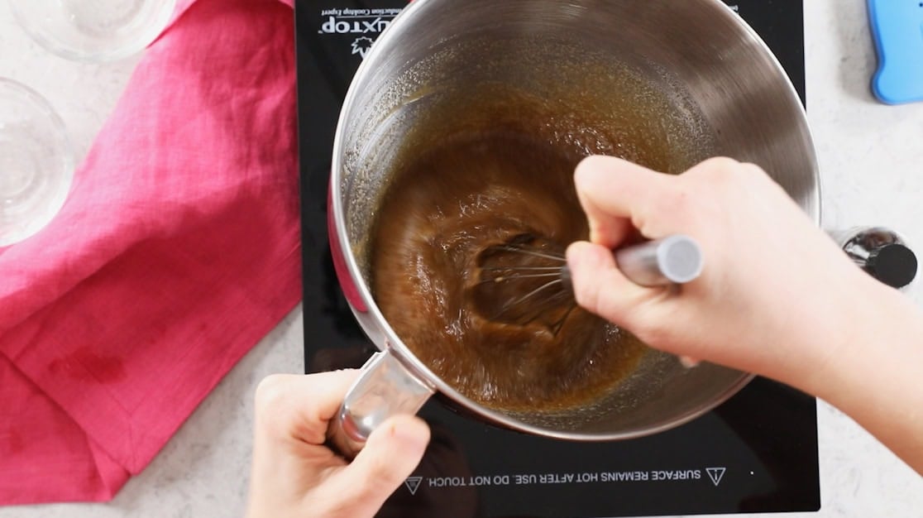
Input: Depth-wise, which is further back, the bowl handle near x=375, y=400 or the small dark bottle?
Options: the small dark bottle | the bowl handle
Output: the small dark bottle
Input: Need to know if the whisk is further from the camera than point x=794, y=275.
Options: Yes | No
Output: Yes
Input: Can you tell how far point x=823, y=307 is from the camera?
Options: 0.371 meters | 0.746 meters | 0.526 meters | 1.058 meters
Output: 0.526 meters
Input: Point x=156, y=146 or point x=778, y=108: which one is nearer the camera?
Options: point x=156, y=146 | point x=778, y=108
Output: point x=778, y=108
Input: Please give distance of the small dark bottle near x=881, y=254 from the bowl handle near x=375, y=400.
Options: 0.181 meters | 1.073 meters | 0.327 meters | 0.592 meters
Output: 0.327 meters
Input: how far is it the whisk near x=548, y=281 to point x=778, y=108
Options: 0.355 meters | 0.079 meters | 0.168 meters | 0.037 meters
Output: 0.168 meters
